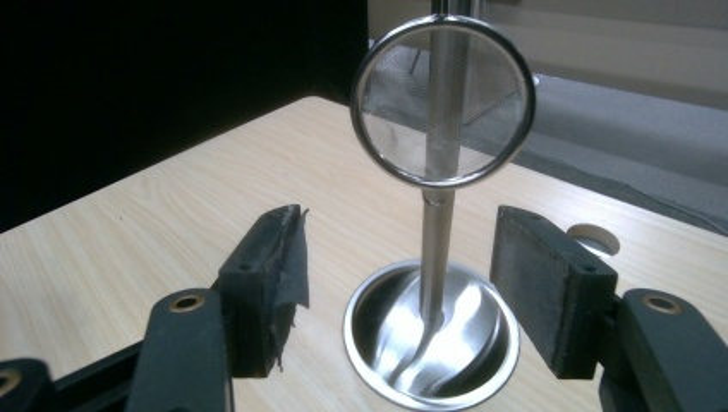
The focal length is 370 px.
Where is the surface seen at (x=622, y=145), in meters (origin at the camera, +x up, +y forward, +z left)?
(0.297, 1.816, -1.269)

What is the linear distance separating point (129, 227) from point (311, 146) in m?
0.26

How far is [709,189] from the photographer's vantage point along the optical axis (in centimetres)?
153.3

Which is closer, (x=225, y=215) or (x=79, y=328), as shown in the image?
(x=79, y=328)

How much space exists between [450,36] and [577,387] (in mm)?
260

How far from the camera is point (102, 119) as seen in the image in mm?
723

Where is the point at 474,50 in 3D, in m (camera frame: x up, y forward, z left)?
(0.068, 0.164, -0.049)

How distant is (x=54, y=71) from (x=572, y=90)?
2.52 m

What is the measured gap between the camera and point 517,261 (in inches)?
3.57

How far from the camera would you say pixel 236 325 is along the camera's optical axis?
7.1 centimetres

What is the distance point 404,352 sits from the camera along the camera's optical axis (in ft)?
0.96

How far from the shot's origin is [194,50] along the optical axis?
2.833 feet

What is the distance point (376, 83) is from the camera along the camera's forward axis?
0.573ft

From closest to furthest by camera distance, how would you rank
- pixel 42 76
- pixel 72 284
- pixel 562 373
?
pixel 562 373, pixel 72 284, pixel 42 76

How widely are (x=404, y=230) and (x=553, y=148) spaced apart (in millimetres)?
1713

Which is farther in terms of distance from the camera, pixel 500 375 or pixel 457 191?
pixel 457 191

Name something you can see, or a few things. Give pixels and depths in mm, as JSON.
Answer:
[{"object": "strainer", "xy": [442, 103], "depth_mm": 177}]

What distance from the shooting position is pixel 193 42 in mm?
851
